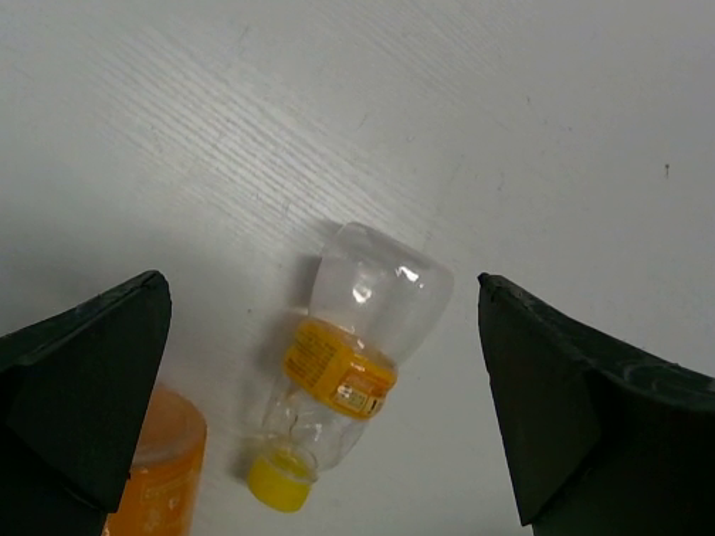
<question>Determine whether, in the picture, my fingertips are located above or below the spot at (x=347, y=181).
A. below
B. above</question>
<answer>A</answer>
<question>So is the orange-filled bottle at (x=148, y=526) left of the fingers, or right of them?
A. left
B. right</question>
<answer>A</answer>
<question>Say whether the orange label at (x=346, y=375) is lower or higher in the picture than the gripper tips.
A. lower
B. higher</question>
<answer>A</answer>
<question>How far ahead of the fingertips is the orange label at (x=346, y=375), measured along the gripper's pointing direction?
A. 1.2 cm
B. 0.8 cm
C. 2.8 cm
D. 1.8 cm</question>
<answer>C</answer>
